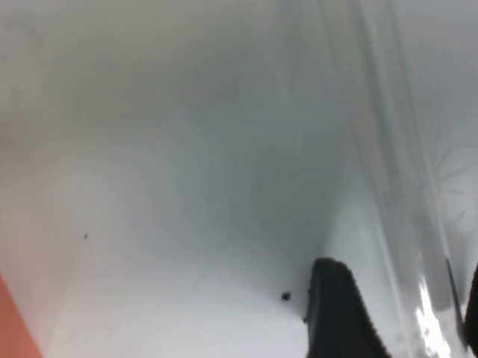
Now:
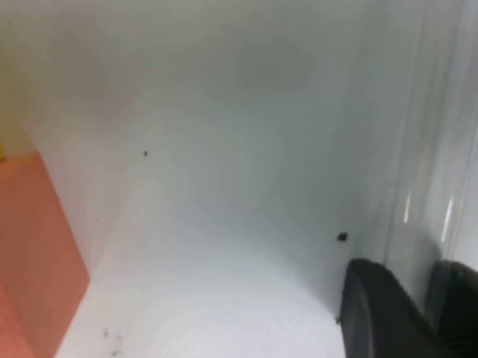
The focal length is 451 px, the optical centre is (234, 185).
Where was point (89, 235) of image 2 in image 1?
[46, 310]
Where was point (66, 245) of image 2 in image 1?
[23, 323]
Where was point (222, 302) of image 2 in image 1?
out of view
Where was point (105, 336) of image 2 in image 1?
out of view
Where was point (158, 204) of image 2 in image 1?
[113, 275]
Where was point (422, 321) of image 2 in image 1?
on the gripper
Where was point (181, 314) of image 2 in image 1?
out of view
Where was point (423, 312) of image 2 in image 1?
on the gripper
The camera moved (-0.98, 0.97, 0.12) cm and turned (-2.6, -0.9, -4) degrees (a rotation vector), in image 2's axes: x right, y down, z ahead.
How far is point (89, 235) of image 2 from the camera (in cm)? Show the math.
Match in image 1: (46, 310)
Lens distortion: small
Corrected for the turn = (46, 310) rotated by (2.6, 0.9, 4) degrees = (49, 275)
Disparity in x = 49 - 89 = -40 px
Pixels from centre = 49 - 234 = -185 px
Depth = (focal length * move right - pixels from centre * move ahead) / disparity = (451 * (-0.98) - (-185) * 0.12) / (-40) = (-441.98 - (-22.2)) / (-40) = -419.78 / (-40) = 10.5 cm
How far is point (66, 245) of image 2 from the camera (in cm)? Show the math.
Match in image 1: (23, 323)
Lens distortion: small
Corrected for the turn = (23, 323) rotated by (2.6, 0.9, 4) degrees = (26, 286)
Disparity in y = 286 - 245 = 41 px
Pixels from centre = 286 - 185 = 101 px
Depth = (focal length * move down - pixels from centre * move ahead) / disparity = (451 * 0.97 - 101 * 0.12) / 41 = (437.47 - 12.12) / 41 = 425.35 / 41 = 10.4 cm
